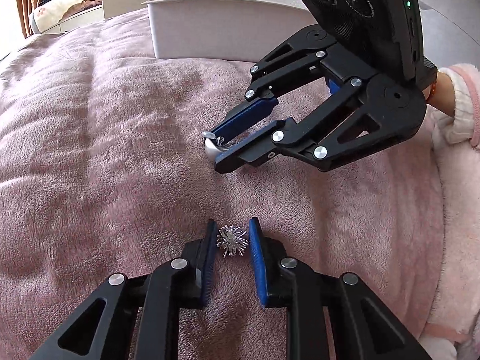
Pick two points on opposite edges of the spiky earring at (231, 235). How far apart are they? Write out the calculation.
Physical size: about 1.9 cm
Edges: (230, 225), (234, 256)
Size in pixels = sqrt((234 - 230)^2 + (256 - 225)^2) = 31 px
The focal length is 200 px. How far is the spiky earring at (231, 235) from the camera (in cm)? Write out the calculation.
Depth = focal length * physical size / size in pixels = 200 * 1.9 / 31 = 12.3 cm
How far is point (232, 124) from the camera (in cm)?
14.4
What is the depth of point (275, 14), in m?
0.197
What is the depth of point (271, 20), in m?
0.204
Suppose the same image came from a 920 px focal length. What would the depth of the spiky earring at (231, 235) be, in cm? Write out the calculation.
Depth = focal length * physical size / size in pixels = 920 * 1.9 / 31 = 56.4 cm
